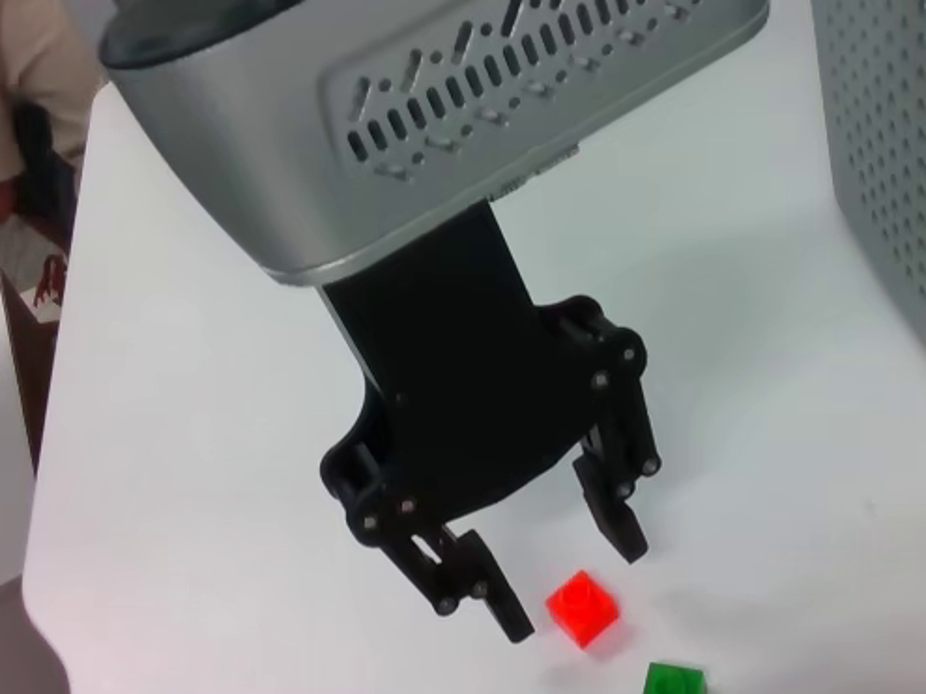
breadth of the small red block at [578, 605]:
1.6 cm.
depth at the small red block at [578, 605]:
34.2 cm.
